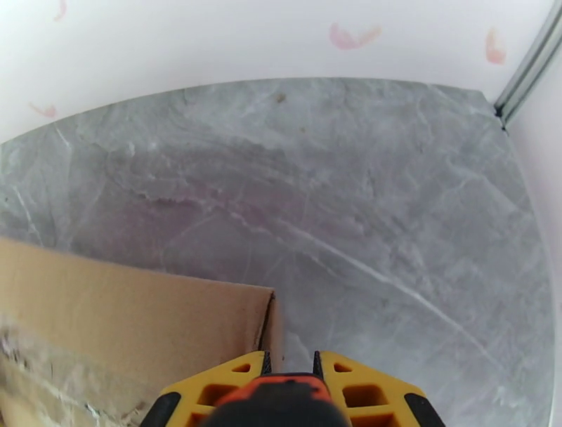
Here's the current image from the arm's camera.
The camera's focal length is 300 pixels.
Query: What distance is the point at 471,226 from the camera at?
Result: approx. 29.3 cm
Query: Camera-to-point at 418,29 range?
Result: approx. 29.1 cm
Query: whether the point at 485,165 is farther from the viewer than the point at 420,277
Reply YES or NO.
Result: YES
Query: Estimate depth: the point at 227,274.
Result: approx. 27.2 cm
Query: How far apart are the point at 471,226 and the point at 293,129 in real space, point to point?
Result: approx. 23.7 cm
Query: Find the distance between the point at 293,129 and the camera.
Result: approx. 33.6 cm
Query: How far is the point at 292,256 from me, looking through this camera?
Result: approx. 27.9 cm
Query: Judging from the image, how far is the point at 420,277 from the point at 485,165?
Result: approx. 19.2 cm
